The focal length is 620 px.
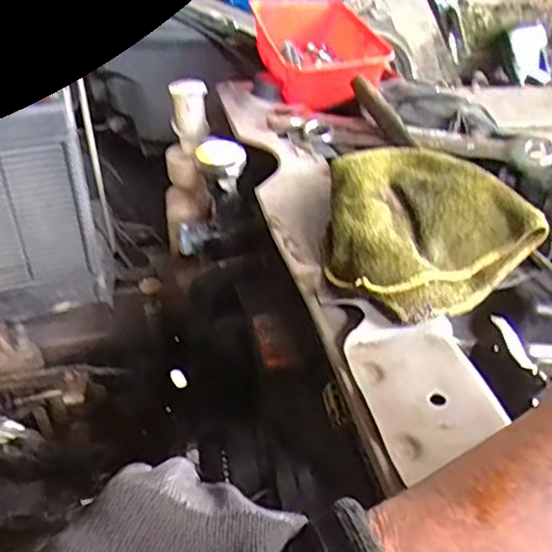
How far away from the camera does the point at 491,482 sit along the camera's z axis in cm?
16.9

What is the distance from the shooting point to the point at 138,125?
82.0cm

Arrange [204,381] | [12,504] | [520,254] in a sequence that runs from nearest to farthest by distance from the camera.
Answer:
[520,254] → [12,504] → [204,381]

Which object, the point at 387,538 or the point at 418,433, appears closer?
the point at 387,538

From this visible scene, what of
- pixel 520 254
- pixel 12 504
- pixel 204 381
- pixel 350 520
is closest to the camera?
pixel 350 520

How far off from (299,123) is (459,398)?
327 millimetres

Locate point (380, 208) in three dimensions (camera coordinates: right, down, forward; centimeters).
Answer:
(6.7, -4.4, 40.1)

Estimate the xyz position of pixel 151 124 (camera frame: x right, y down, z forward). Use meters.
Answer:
(-0.165, -0.200, 0.812)

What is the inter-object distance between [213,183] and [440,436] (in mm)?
299

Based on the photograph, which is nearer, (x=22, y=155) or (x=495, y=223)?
(x=495, y=223)

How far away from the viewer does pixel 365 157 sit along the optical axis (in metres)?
0.44

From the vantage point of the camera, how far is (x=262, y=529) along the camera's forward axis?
0.539ft

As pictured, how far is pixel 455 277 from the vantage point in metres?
0.37

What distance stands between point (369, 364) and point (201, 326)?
0.25 metres

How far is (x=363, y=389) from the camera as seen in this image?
31.0 cm

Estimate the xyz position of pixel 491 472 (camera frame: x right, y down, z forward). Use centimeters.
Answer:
(5.9, 5.4, 17.2)

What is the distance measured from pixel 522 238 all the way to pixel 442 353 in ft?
0.33

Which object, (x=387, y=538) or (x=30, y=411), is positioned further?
(x=30, y=411)

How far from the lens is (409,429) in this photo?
290 millimetres

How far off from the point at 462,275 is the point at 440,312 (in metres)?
0.04

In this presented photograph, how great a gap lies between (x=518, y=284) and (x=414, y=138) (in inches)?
5.99

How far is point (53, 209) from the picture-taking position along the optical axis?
0.51 metres

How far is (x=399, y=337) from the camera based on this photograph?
335 millimetres
